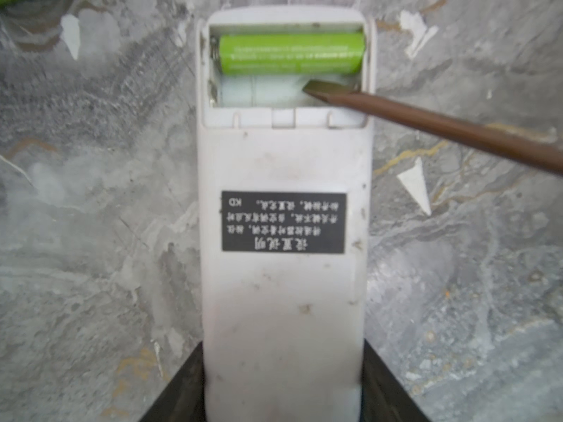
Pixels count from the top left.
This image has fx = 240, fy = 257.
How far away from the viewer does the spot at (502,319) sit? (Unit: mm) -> approximately 94 mm
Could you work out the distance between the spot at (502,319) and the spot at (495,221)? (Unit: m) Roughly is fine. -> approximately 0.04 m
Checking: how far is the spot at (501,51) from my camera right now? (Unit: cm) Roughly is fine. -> approximately 8 cm
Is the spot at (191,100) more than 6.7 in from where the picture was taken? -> no
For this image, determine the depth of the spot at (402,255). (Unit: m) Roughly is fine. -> approximately 0.09 m
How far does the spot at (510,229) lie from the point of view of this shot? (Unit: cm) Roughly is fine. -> approximately 9 cm
